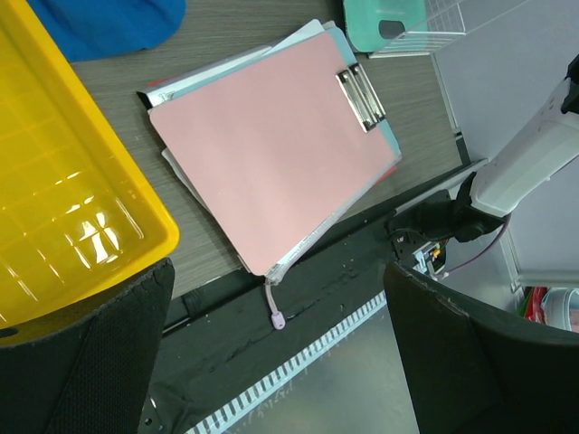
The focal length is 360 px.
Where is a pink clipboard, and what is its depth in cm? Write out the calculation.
Position in the image: (268, 140)
Edge pixels: (237, 73), (330, 215)
Apparent size = √((330 - 237)² + (215 - 73)²) = 170 px
True size ≈ 21.8 cm
Depth = focal length × true size / apparent size = 360 × 21.8 / 170 = 46.2 cm
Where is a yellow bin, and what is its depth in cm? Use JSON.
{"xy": [85, 221], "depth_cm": 33.8}
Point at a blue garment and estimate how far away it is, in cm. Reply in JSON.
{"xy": [89, 31], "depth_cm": 33.5}
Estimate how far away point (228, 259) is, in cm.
42.3
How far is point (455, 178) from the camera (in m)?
0.726
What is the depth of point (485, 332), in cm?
7.5
